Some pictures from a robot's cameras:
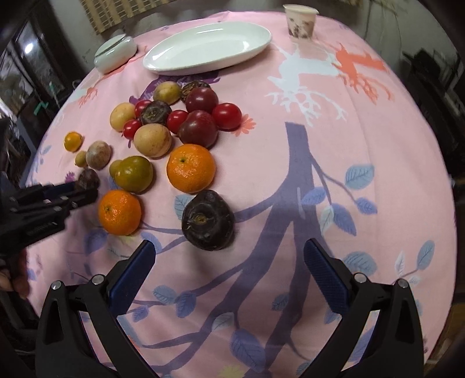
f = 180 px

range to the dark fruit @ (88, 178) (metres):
0.15
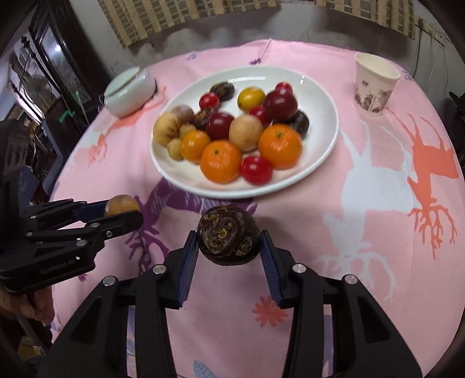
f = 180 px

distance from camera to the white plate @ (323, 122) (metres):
0.19
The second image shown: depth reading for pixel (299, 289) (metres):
0.07
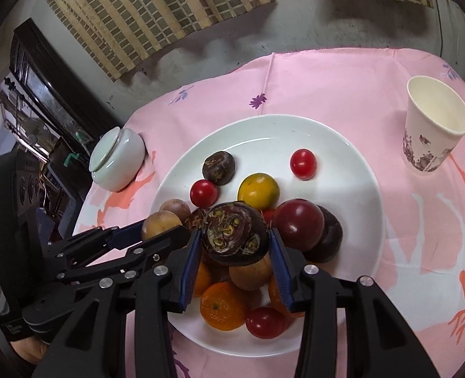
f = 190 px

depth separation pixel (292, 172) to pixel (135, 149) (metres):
0.15
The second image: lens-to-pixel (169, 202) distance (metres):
0.21
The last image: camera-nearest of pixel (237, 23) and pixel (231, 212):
pixel (231, 212)
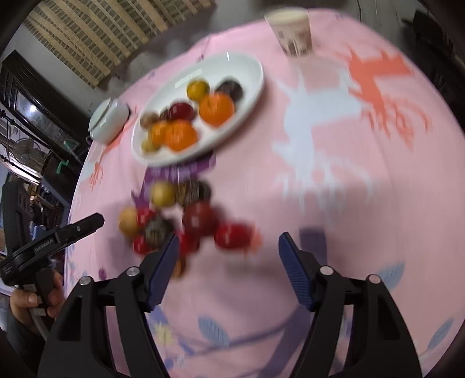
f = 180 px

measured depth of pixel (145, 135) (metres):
0.30
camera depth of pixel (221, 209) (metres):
0.19
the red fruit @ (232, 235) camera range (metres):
0.15
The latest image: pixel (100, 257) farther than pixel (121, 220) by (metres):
0.04
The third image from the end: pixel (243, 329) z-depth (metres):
0.13
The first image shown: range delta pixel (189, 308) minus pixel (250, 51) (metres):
-0.08
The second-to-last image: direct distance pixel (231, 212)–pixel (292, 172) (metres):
0.10
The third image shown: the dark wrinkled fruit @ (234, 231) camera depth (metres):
0.11
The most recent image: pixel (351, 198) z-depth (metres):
0.14
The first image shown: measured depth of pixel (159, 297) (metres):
0.13
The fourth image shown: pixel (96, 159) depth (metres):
0.42
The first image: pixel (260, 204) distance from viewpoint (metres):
0.16
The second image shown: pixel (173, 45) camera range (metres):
0.75
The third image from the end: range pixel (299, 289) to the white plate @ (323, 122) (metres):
0.20
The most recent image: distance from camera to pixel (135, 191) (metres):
0.27
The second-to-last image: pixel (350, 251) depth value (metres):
0.13
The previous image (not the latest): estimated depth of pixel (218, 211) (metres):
0.11
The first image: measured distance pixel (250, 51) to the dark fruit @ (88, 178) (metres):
0.28
